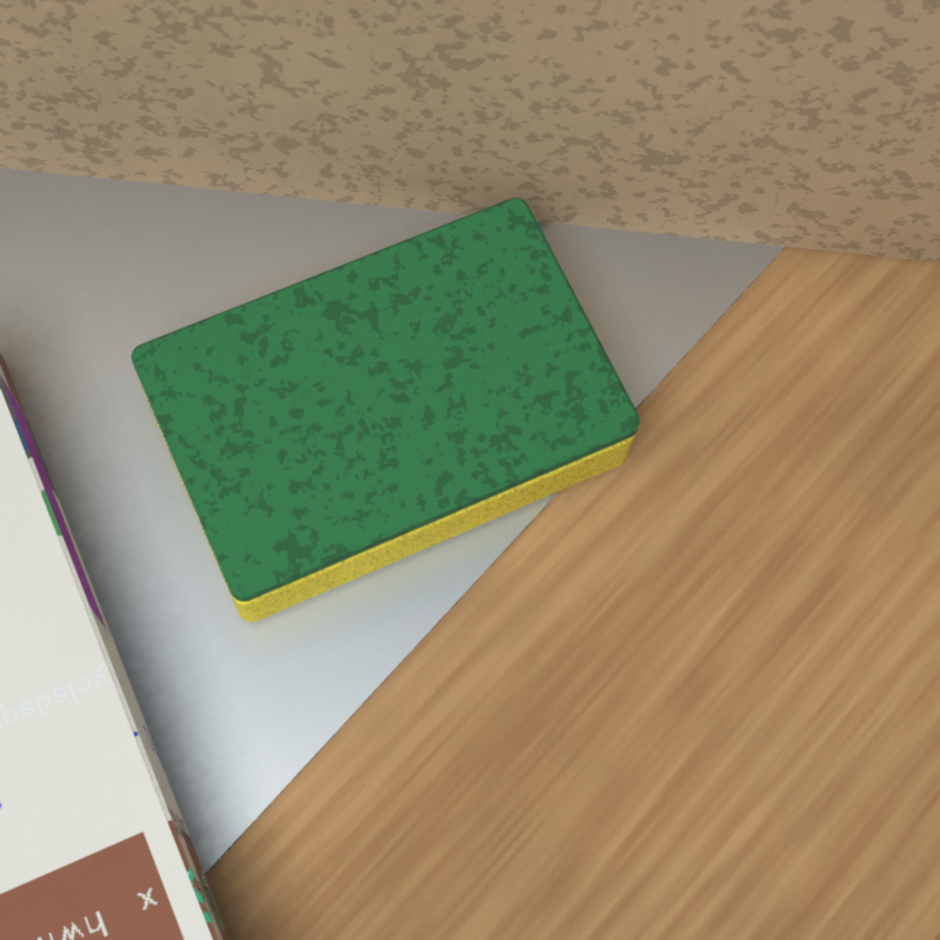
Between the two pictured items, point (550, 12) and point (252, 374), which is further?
point (252, 374)

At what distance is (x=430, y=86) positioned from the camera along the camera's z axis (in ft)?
1.262

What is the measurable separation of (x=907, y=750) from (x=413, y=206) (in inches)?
7.53

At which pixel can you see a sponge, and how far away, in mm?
(384,406), 394 mm

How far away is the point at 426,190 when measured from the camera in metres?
0.432

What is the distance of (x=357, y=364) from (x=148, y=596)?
7.8 centimetres

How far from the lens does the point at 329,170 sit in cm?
42.6

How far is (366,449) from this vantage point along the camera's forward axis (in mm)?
390

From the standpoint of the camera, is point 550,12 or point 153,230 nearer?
point 550,12

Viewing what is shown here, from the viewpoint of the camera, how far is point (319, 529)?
38.3 centimetres

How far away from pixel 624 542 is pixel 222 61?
0.506ft

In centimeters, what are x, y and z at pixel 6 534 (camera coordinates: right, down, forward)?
(-10.7, 1.5, 37.3)

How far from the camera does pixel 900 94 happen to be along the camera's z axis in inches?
14.57

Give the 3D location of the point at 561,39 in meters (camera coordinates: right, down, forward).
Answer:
(0.020, -0.096, 0.362)

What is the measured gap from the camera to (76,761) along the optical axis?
1.171 ft

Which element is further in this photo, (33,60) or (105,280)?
(105,280)

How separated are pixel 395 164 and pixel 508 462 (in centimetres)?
8.8

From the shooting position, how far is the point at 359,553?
15.19 inches
